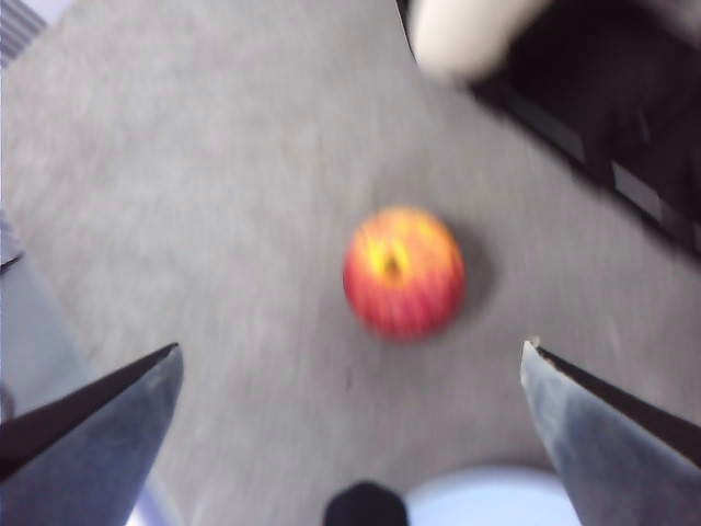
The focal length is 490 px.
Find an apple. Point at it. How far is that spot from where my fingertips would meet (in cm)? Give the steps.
Where the fingertips would meet: pixel (358, 356), depth ≈ 13.4 cm
Apple: pixel (405, 265), depth ≈ 27.5 cm
Ahead = object depth - fingertip depth = 27.5 - 13.4 = 14.1 cm
Right of the fingertips ≈ 2.6 cm
Down from the fingertips ≈ -2.3 cm
Distance = √(ahead² + right² + down²) = √(14.1² + 2.6² + (-2.3)²) = 14.5 cm
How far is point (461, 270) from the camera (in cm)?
28.3
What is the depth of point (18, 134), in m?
0.490
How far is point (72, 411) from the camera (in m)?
0.089
